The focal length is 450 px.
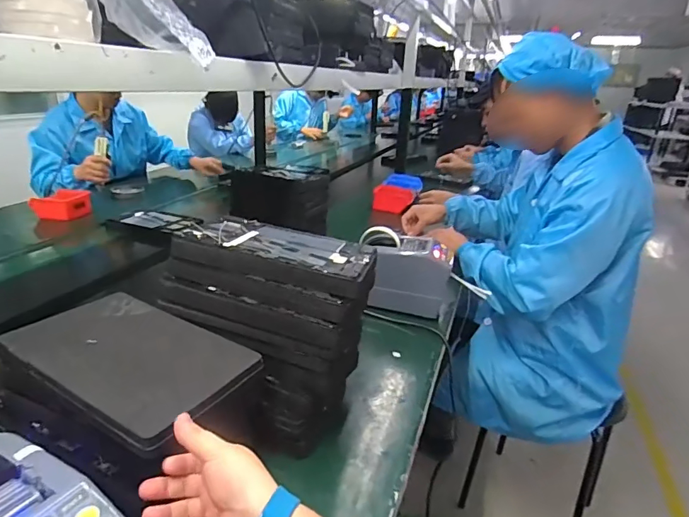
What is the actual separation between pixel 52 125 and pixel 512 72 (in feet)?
4.925

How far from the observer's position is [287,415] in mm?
530

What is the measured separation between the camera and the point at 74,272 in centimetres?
196.1

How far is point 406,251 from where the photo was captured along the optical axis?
34.67 inches

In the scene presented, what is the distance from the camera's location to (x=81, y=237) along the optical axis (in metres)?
1.344

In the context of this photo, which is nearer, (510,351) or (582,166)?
(582,166)

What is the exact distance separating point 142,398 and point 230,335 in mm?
154

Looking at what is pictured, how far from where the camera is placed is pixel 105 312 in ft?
1.737

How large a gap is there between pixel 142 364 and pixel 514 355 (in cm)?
89.9

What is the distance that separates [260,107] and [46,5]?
164.6 cm

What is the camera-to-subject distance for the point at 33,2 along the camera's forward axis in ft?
1.548

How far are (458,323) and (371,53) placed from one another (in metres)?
0.859

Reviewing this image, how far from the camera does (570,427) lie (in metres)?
1.049

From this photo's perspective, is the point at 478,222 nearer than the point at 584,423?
No

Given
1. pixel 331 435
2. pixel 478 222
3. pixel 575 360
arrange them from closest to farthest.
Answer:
pixel 331 435 → pixel 575 360 → pixel 478 222

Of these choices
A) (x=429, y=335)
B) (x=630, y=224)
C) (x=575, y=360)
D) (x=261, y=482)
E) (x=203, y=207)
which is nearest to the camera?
(x=261, y=482)

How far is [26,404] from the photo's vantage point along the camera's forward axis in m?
0.455

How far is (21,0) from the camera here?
472 millimetres

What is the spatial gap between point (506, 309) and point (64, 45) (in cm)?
92.5

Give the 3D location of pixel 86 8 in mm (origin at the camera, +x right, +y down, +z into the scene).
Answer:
(-305, -295, 520)

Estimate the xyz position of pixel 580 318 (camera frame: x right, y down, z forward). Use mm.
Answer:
(509, 129, 1008)

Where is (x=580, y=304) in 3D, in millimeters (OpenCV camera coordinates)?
(503, 98, 999)

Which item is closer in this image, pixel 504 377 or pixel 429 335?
pixel 429 335
